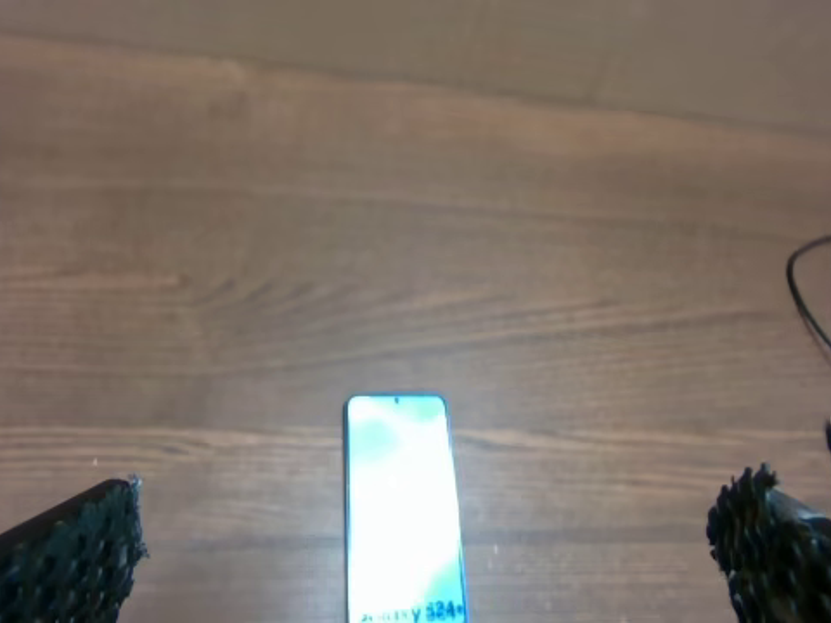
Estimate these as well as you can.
the phone relative to the jaws, all three axes please
[centimeters] Answer in a sentence.

My fingers reach the phone once I move 0.4 centimeters left, 23.6 centimeters down and 19.4 centimeters forward.

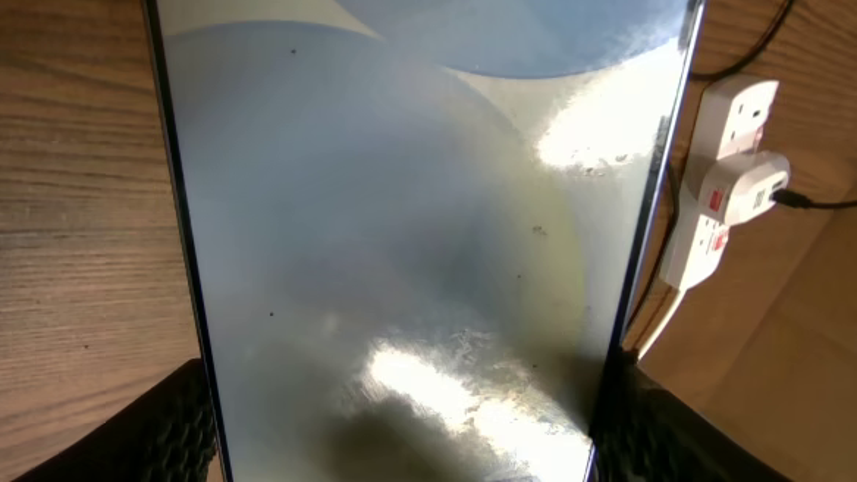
the phone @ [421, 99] relative to the jaws, all three axes please
[centimeters] Answer in a sentence.

My fingers reach the phone once I move 0.6 centimeters right, 5.8 centimeters up and 0.3 centimeters back.

